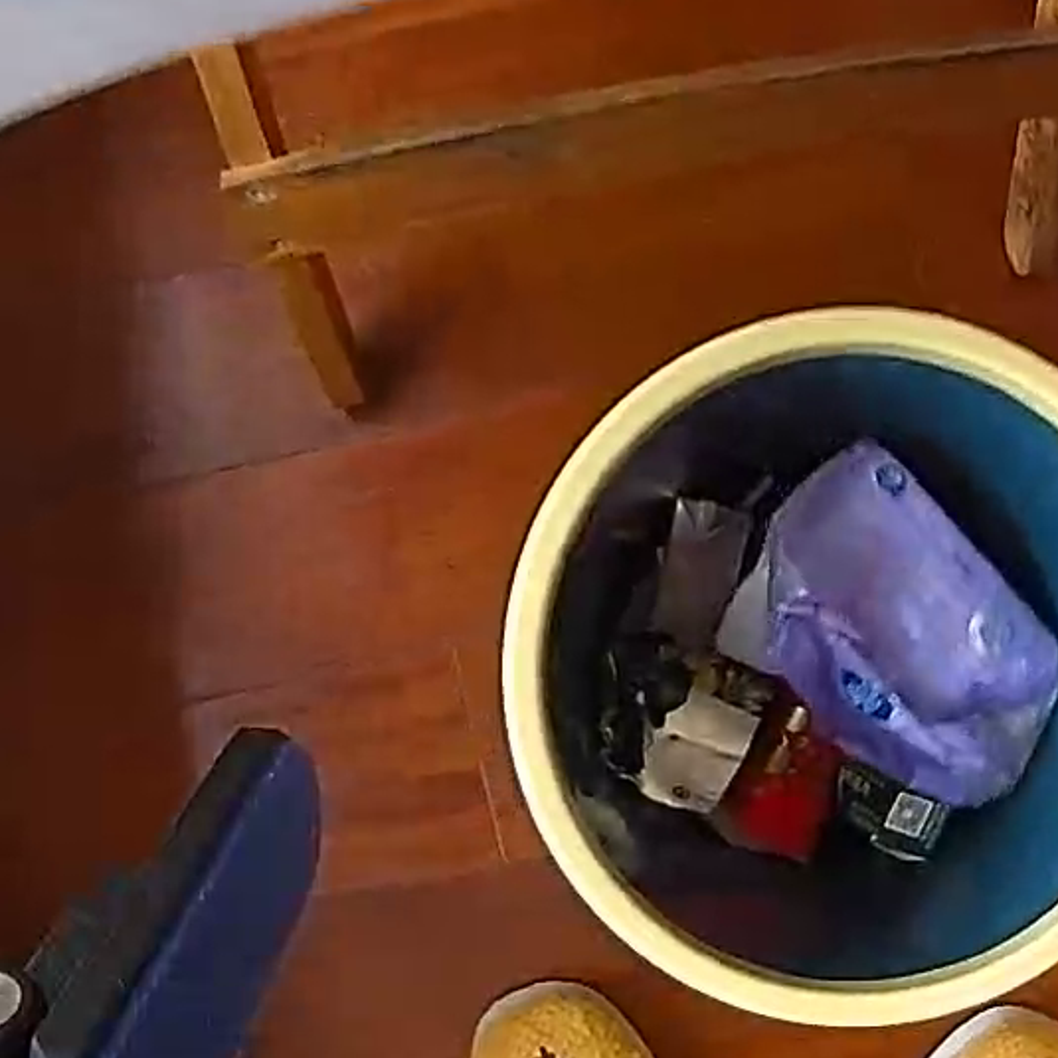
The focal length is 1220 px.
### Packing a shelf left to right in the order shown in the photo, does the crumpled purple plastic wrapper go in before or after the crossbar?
after

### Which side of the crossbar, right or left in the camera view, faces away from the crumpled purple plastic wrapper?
left

